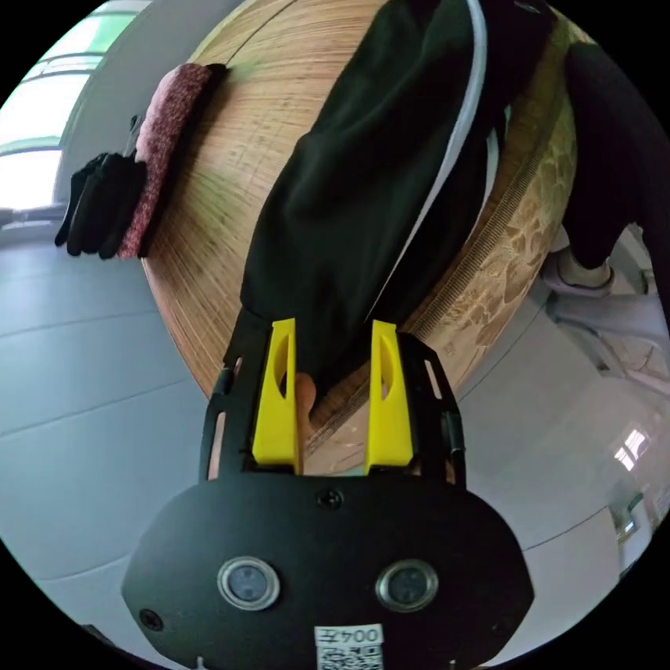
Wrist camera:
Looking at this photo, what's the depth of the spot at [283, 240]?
About 24.0 cm.
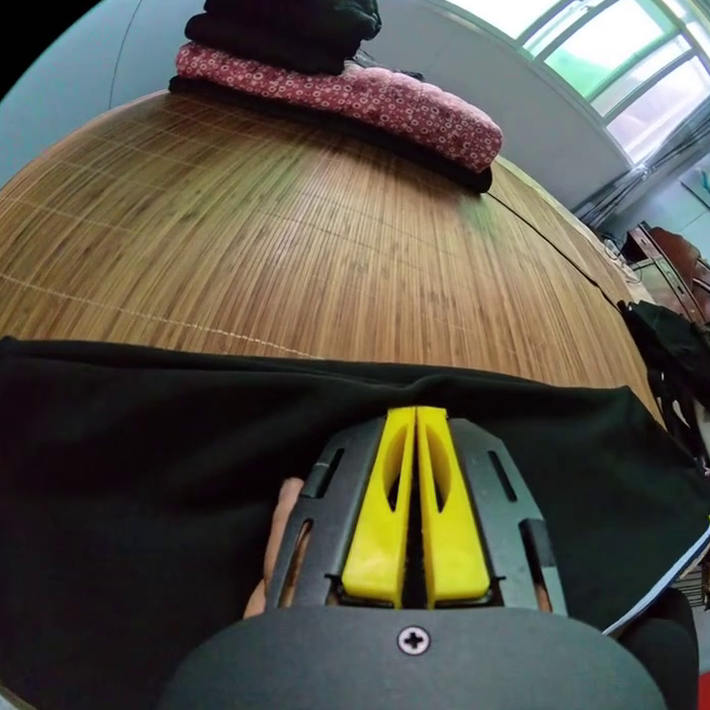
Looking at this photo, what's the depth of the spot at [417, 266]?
About 32.2 cm.
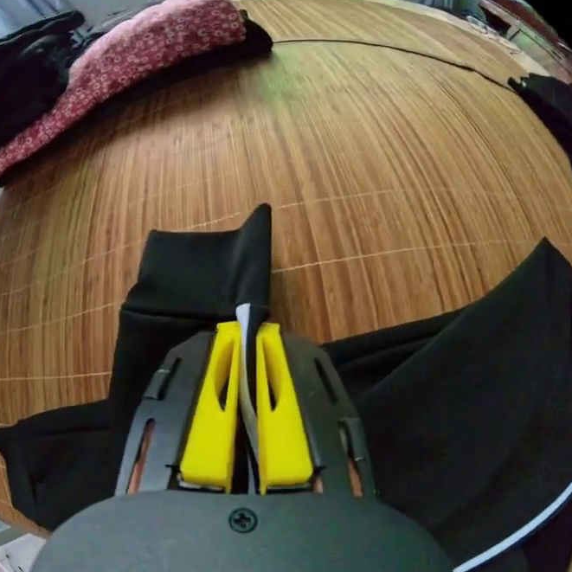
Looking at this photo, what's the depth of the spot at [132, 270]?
About 24.6 cm.
